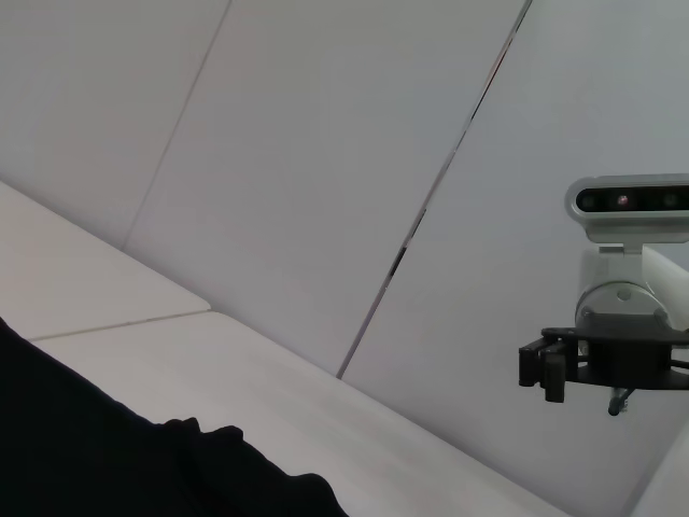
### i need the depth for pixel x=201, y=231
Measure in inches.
36.1 inches

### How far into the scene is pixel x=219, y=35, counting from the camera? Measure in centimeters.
88.9 centimeters

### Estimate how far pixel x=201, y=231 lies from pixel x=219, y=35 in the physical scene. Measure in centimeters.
26.6 centimeters

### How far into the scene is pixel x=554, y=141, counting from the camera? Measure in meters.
0.769 meters

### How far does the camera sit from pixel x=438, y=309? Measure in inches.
32.4 inches

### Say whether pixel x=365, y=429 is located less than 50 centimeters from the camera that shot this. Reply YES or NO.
NO

